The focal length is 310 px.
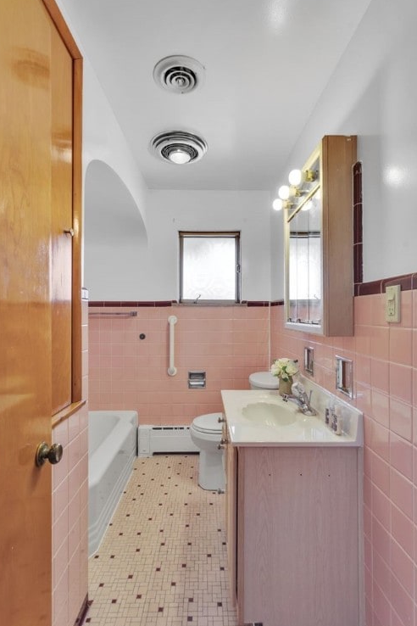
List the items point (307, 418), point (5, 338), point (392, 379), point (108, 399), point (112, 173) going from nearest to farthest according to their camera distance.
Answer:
point (5, 338), point (392, 379), point (307, 418), point (112, 173), point (108, 399)

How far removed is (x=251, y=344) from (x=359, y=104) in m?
1.98

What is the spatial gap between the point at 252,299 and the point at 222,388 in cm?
86

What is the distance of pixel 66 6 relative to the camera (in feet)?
3.64

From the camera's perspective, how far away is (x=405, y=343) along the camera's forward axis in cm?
91

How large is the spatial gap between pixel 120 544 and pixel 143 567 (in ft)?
0.75

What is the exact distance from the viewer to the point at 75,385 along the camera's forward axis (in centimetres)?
125

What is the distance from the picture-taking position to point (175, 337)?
9.16 feet

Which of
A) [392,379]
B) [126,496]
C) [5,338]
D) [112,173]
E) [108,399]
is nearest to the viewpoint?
[5,338]

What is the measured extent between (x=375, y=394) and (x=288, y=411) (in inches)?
24.8

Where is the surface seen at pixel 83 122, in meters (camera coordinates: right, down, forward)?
(-0.53, -0.81, 1.30)

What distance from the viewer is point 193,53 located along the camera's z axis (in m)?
1.31

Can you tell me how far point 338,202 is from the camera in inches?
49.2

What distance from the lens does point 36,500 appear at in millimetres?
827

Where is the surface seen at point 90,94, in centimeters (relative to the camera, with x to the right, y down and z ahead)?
(-53, -98, 137)

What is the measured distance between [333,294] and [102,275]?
86.3 inches

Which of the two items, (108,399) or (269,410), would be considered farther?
(108,399)

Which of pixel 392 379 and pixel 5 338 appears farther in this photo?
pixel 392 379

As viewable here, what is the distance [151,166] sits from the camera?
2.35m

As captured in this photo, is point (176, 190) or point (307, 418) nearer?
point (307, 418)

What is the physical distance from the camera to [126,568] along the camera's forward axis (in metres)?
1.53

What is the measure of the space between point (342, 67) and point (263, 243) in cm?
157

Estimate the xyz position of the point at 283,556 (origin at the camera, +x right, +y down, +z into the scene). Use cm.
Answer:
(28, 91, 114)
